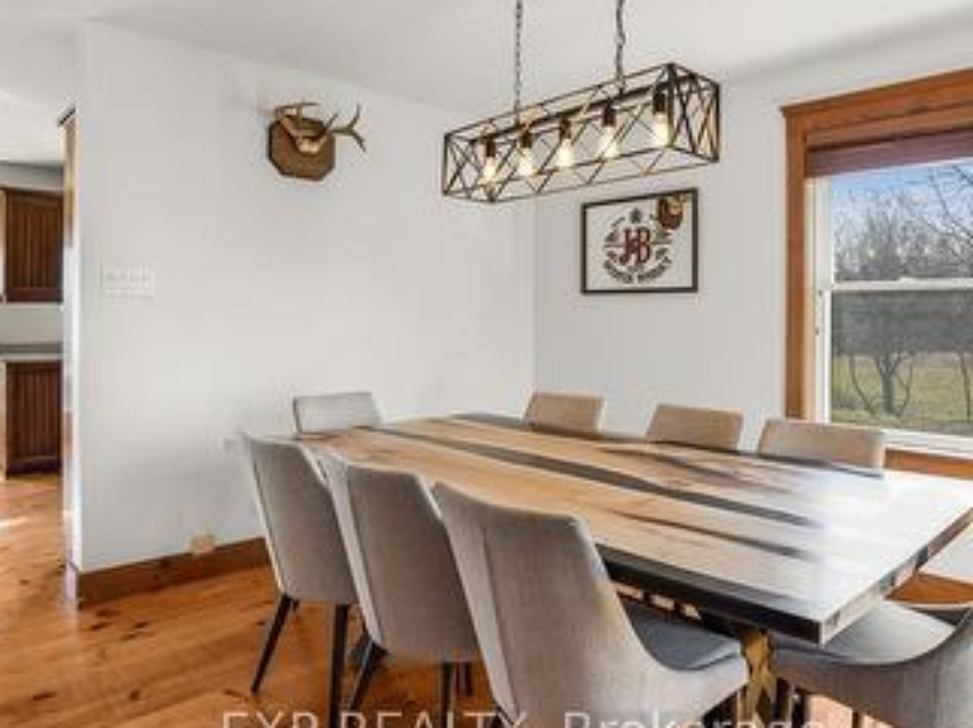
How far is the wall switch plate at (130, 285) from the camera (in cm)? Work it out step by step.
Edge pixels: (101, 282), (154, 284)
Physical size ~ 23.2 cm
Size in pixels = sqrt((154 - 101)**2 + (284 - 282)**2) = 53 px
Focal length ~ 720 px
Distance from the camera = focal length * physical size / size in pixels = 720 * 23.2 / 53 = 315.2 cm
